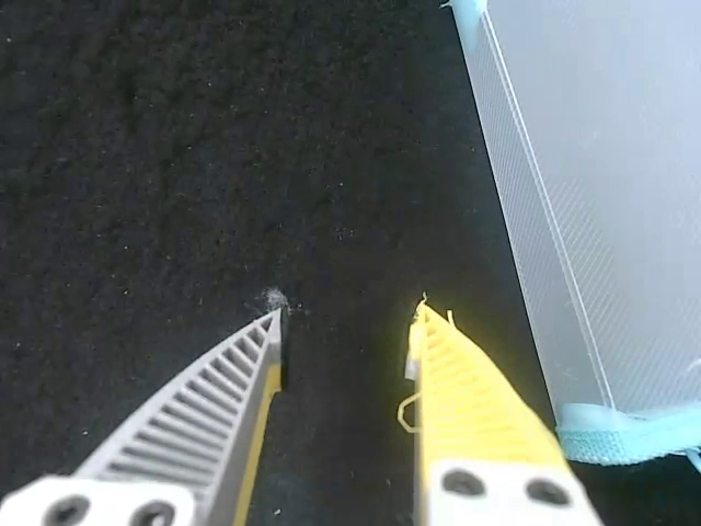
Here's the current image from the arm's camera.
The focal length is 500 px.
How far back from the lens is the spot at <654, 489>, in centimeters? 16.0 cm
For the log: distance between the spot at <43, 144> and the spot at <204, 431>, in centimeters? 15.3 cm
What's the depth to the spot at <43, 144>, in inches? 7.5 in
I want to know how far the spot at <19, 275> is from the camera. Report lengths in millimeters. 177 mm
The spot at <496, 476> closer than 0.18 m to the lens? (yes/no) Yes
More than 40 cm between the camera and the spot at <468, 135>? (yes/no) No
